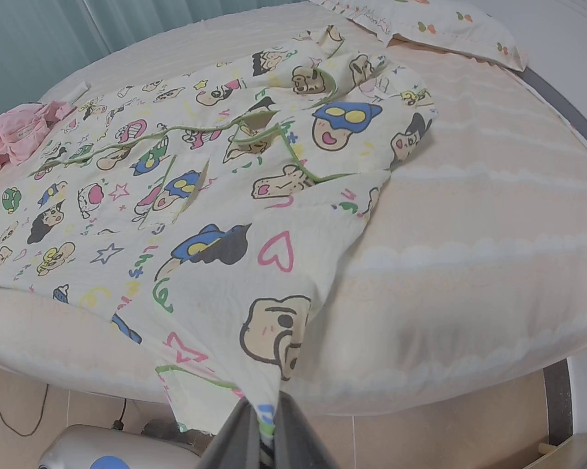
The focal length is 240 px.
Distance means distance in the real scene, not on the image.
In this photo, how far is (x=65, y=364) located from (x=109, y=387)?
0.051m

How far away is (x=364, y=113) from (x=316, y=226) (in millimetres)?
103

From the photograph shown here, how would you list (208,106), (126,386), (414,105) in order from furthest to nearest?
(208,106) > (414,105) > (126,386)

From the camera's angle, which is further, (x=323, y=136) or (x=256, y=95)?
(x=256, y=95)

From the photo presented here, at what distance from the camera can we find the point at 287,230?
12.8cm

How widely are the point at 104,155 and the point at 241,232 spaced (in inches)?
9.77

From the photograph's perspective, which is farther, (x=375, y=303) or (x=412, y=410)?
(x=412, y=410)

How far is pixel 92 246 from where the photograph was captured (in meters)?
0.157

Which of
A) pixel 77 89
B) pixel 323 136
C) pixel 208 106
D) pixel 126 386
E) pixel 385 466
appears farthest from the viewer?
pixel 77 89

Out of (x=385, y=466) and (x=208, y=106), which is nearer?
(x=208, y=106)

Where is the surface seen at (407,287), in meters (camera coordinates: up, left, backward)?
(-0.031, -0.072, -0.139)

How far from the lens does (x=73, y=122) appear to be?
329mm

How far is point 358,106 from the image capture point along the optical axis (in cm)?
17.1

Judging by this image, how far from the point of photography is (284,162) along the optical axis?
0.598ft

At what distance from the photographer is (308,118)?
174 mm

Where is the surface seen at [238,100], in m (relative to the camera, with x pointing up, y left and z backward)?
(0.157, 0.059, -0.255)

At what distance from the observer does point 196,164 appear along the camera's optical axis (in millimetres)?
206

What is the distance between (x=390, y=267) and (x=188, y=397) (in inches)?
5.48

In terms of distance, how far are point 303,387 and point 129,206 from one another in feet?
0.665

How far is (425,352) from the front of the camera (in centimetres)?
12.3

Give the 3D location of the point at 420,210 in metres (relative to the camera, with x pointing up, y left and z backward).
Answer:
(0.020, -0.094, -0.169)

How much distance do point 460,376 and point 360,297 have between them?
0.089m

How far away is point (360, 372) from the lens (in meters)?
0.118
